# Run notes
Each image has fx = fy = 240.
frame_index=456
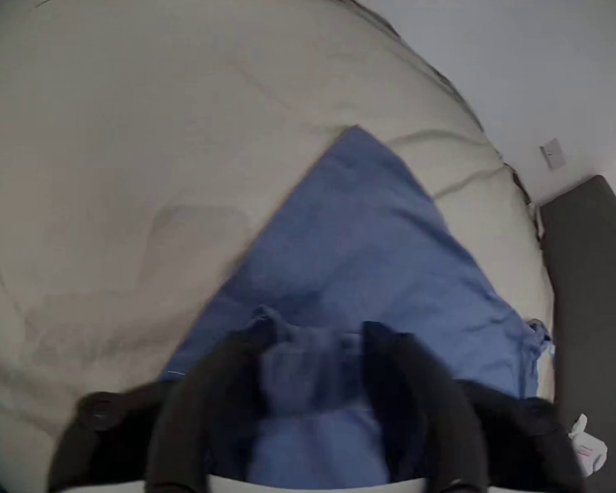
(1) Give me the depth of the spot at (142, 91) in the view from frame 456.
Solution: About 0.107m.
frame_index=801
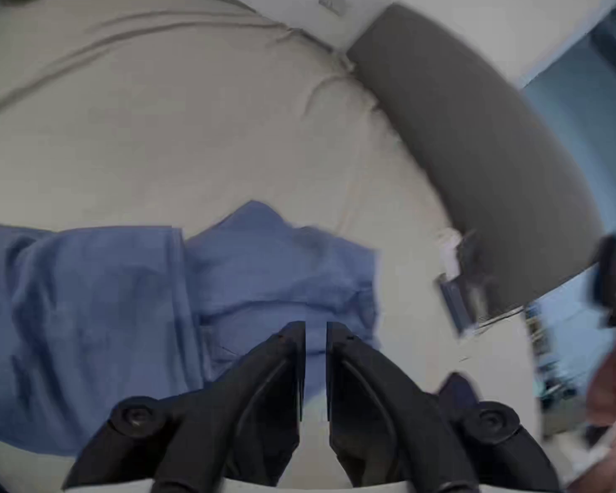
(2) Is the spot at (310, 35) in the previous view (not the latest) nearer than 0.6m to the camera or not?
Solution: yes
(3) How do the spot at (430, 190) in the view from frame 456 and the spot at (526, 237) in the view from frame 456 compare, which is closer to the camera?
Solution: The spot at (430, 190) in the view from frame 456, by the look of it.
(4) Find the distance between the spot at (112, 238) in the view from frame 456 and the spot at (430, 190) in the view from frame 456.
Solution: Looks like 0.283m.
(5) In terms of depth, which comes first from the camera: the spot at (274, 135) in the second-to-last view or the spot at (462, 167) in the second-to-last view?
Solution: Going with the spot at (274, 135) in the second-to-last view.
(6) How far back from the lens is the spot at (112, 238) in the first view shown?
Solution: Its depth is about 0.084m.
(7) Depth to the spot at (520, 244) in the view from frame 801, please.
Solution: 0.526m from the camera.
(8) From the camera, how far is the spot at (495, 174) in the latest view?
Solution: About 0.570m from the camera.
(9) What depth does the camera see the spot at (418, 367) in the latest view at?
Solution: Estimated at 0.314m.
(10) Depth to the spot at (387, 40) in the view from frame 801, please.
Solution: I'd estimate 0.830m.
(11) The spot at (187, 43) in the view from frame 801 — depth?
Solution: That's 0.306m.
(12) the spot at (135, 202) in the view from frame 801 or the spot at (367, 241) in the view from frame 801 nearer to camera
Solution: The spot at (135, 202) in the view from frame 801, it seems.
